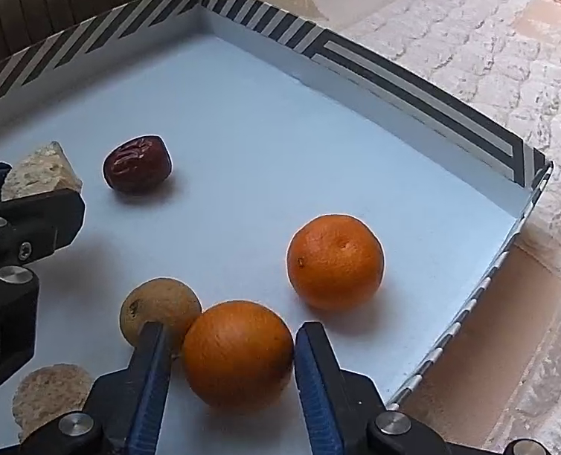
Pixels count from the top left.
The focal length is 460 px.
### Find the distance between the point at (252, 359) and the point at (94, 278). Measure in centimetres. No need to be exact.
8 cm

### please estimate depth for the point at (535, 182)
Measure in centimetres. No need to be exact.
17 cm

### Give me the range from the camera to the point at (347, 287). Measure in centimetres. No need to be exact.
14 cm

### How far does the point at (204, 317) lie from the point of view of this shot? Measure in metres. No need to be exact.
0.12 m

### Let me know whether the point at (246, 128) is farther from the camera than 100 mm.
Yes

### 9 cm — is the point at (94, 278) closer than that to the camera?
No

